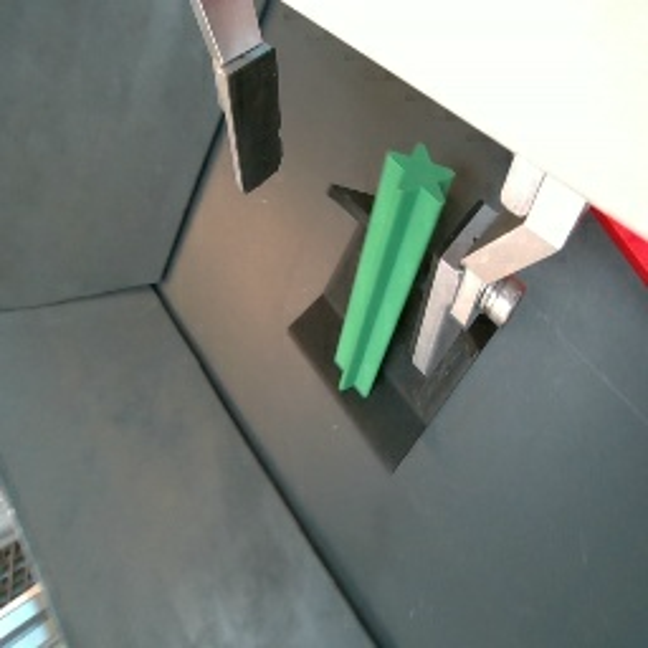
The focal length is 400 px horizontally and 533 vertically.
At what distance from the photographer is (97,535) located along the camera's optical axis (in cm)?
37.6

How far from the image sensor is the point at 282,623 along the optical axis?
1.150 ft

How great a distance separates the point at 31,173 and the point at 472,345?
0.433 m

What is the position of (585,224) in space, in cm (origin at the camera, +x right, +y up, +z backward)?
(17.0, 4.7, -24.6)

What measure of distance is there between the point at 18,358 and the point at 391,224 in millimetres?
444

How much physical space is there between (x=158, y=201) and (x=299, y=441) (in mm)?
240

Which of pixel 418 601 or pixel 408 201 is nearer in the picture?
pixel 408 201

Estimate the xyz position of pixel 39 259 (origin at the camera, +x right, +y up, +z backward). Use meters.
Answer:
(-0.309, 0.054, -0.436)

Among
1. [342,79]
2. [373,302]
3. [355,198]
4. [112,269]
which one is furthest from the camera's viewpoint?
[112,269]

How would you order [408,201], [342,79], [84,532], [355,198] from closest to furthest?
[408,201] < [355,198] < [342,79] < [84,532]

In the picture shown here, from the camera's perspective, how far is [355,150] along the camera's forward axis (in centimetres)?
32.2

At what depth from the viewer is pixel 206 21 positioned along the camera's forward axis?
0.430 feet

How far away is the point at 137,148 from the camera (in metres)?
0.392

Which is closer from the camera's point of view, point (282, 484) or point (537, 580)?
point (537, 580)

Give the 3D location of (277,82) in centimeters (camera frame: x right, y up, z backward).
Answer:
(-1.5, 6.9, -14.9)

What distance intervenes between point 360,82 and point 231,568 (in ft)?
1.114

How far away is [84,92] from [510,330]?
40.1 cm

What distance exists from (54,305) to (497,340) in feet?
1.552

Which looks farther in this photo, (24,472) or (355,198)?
(24,472)

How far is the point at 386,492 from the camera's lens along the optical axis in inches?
13.27

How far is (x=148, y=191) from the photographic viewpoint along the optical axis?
0.411 m

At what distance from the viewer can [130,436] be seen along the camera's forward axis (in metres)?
0.407

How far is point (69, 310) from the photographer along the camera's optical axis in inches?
17.98
